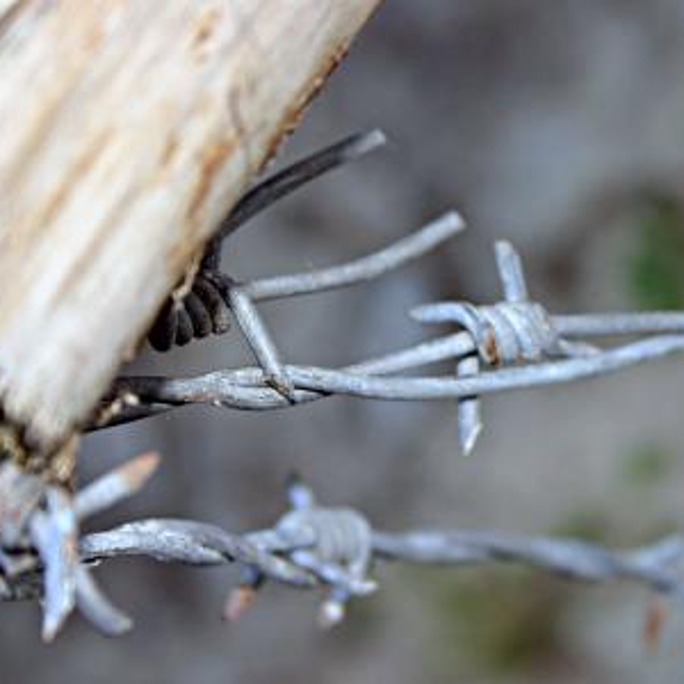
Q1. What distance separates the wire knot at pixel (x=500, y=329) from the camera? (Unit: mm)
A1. 321 millimeters.

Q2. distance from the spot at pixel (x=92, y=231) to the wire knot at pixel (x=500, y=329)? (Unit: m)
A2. 0.080 meters.

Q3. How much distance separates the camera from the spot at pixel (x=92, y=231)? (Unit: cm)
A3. 25.7 centimeters.

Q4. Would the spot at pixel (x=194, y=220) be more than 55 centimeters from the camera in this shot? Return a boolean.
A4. False

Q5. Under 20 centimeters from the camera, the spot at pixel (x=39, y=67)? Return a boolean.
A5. False

